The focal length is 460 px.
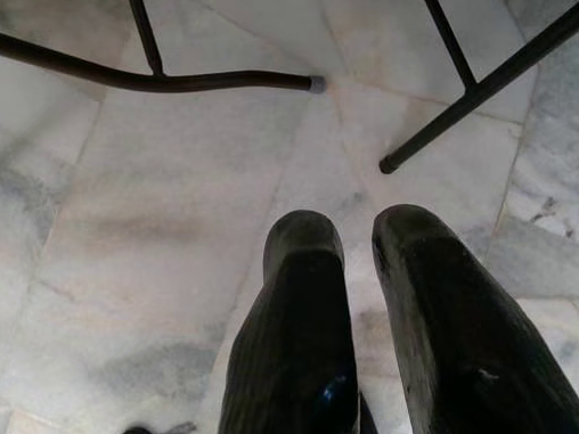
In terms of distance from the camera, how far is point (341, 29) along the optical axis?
2.357 ft

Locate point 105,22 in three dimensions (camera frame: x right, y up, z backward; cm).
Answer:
(-31.1, 32.9, -78.8)

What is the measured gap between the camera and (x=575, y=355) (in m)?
0.61

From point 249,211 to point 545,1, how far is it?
0.55 meters

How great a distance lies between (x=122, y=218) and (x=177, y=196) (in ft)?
0.30

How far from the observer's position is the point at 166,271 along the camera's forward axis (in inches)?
26.96

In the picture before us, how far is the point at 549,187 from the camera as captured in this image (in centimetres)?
64.0

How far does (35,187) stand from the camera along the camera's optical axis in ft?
2.42

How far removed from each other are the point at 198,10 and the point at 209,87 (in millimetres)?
239

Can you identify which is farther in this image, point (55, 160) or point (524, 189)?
point (55, 160)

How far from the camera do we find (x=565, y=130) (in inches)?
25.33

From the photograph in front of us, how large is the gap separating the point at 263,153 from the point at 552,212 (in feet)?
1.40

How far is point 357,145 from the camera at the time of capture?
680mm

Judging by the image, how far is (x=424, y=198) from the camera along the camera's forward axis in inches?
25.95

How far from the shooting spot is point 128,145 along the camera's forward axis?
0.73 metres

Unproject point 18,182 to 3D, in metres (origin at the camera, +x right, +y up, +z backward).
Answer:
(-0.432, 0.054, -0.745)

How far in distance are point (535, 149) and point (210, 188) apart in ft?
1.57

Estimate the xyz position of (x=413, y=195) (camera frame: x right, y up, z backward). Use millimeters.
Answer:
(180, 31, -661)

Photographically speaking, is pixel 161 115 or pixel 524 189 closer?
pixel 524 189

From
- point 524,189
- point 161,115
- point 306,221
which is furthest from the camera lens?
point 161,115

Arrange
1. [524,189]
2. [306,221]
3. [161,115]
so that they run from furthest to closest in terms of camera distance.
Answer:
[161,115] > [524,189] > [306,221]

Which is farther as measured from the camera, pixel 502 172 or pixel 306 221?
pixel 502 172
